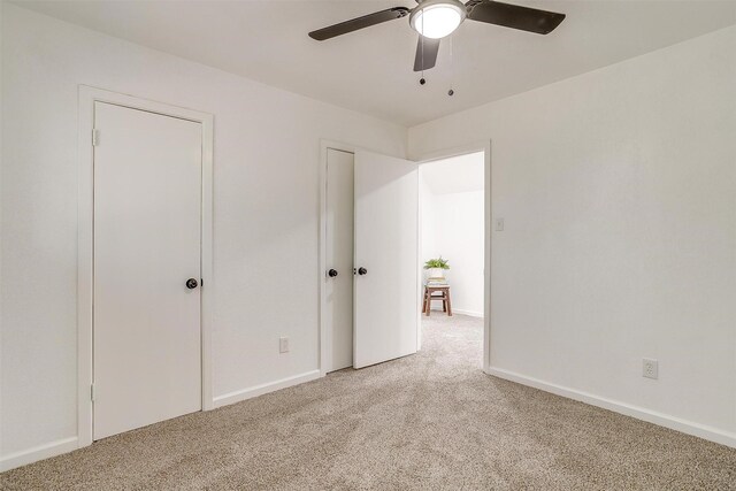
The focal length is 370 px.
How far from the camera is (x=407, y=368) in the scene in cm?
338

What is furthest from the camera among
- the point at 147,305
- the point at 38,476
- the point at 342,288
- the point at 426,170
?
the point at 426,170

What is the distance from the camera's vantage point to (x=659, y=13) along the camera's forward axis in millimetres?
1926

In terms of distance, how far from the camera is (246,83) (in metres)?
2.73

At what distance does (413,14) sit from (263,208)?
176 centimetres

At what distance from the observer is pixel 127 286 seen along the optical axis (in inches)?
87.9

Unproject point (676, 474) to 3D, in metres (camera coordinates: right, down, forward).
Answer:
(1.52, 1.13, 1.83)

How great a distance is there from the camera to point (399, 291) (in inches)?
146

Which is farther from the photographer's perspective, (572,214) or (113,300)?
(572,214)

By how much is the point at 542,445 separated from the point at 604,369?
0.87m

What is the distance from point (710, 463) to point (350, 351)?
8.07 ft

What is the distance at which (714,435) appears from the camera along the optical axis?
2123mm

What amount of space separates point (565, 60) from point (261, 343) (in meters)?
2.91

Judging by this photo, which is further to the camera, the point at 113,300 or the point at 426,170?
the point at 426,170

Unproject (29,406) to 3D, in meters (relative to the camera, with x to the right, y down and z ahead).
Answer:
(-1.77, 0.84, 1.94)

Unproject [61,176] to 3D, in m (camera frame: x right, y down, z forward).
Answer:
(-1.67, -0.38, 2.02)

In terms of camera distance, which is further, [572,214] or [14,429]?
[572,214]

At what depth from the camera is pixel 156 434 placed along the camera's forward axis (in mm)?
2219

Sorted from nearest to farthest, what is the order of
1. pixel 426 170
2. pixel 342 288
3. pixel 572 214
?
1. pixel 572 214
2. pixel 342 288
3. pixel 426 170

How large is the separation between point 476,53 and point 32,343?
302cm

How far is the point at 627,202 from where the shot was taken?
8.13 feet

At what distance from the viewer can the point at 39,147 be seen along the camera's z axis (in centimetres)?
196

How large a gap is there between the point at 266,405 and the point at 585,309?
2.38 metres
